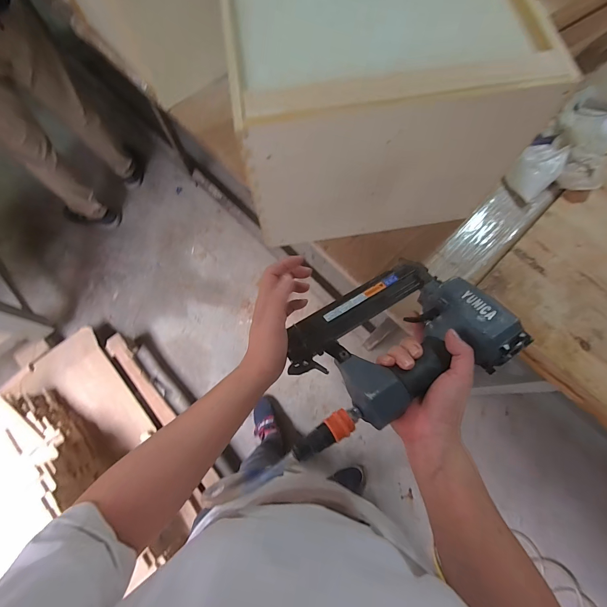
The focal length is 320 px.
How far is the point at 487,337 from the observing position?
1.091 ft

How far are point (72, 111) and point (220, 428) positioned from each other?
1.391 meters

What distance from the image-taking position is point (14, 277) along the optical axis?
135.1 cm

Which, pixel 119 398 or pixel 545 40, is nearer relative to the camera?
pixel 545 40

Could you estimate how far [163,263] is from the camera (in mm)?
1460

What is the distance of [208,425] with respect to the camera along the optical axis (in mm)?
320

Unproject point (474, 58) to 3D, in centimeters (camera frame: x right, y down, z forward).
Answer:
(19.8, -28.4, 37.0)

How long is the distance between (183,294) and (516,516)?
1563 mm

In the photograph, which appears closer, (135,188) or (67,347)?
(67,347)

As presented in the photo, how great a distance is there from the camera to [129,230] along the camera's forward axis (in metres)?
1.501

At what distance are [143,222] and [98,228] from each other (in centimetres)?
18.9

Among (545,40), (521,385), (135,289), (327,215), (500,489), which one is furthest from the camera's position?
(135,289)

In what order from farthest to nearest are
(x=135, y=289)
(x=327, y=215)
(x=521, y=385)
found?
(x=135, y=289)
(x=521, y=385)
(x=327, y=215)

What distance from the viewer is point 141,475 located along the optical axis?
29.2 centimetres

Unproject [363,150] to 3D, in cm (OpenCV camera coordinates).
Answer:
(8.5, -21.6, 45.3)

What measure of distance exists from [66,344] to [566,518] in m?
1.947

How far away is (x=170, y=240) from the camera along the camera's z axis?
4.918 feet

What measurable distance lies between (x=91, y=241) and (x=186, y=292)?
506 mm

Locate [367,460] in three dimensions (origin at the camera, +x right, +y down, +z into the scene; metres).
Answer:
(0.243, 0.596, 1.209)

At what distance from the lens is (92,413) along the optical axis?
114.1 centimetres

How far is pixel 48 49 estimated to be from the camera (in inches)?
39.07

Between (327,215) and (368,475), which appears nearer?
(327,215)

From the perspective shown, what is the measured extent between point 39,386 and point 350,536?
1358mm
